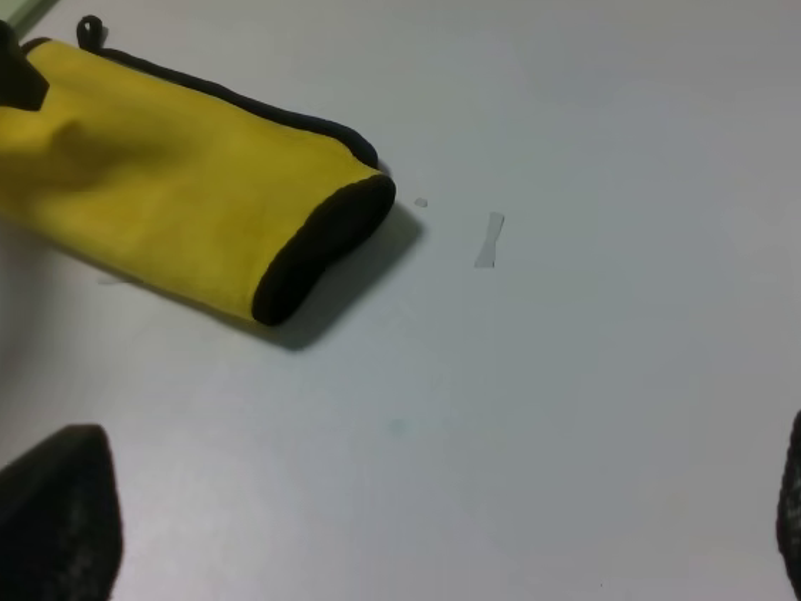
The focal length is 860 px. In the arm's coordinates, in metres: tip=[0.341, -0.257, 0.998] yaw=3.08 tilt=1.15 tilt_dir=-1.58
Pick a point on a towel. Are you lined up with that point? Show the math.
Towel: pixel (176, 191)
Where the gripper would land if lowered straight down: below the image
Gap right in the image ≈ -0.140 m
Gap up in the image ≈ 0.278 m
Image right, in the arm's axes = (cos(yaw), sin(yaw)) = (cos(3.08), sin(3.08)) = (-0.998, 0.062)
Image up, in the arm's axes = (-sin(yaw), cos(yaw)) = (-0.062, -0.998)
Move = gap right × image right + gap up × image up = -0.140 × (-0.998, 0.062) + 0.278 × (-0.062, -0.998) = (0.122, -0.286) m
Target = tip + move = (0.341, -0.257) + (0.122, -0.286) = (0.463, -0.543) m
Distance to move = √(0.122² + (-0.286)²) = 0.311 m
Lined up (within 0.02 m)? 0.311 ≥ 0.02, so no
